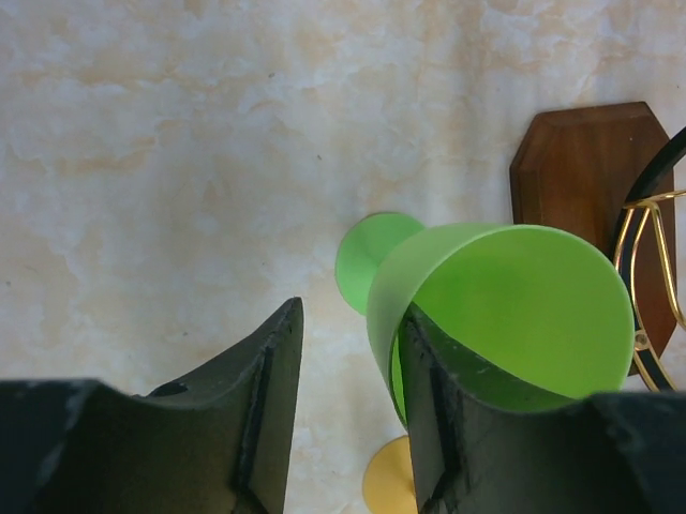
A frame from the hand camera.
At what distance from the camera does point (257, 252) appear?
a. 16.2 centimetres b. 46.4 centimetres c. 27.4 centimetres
c
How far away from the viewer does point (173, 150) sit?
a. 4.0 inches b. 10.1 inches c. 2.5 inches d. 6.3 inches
b
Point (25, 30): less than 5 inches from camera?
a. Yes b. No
b
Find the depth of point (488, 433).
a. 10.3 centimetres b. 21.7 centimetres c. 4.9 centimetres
c
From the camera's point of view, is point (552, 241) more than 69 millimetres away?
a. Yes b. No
a
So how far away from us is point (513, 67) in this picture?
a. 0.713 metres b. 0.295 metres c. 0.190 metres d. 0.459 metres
b
